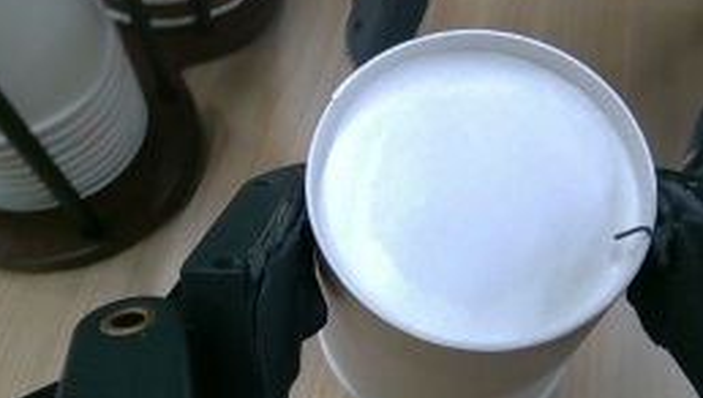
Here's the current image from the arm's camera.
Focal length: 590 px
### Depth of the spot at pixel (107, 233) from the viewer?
Estimated at 22.7 centimeters.

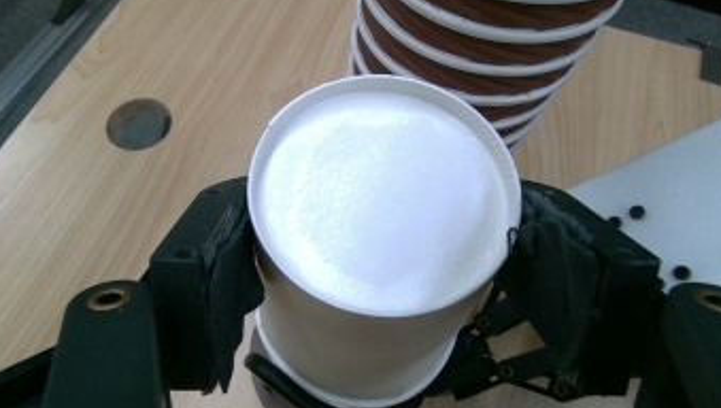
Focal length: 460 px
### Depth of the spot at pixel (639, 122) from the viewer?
Estimated at 39.4 centimeters.

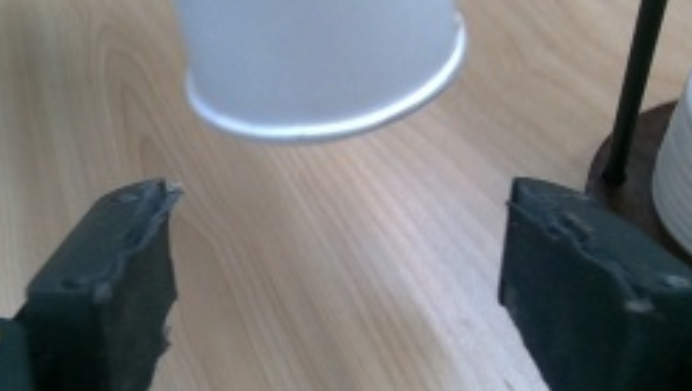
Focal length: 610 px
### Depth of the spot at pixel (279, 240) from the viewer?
Estimated at 25.1 centimeters.

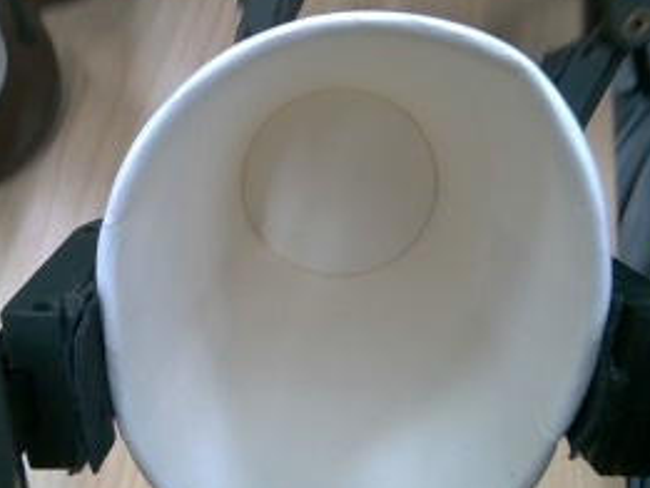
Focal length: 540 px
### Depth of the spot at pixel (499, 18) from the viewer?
Estimated at 29.8 centimeters.

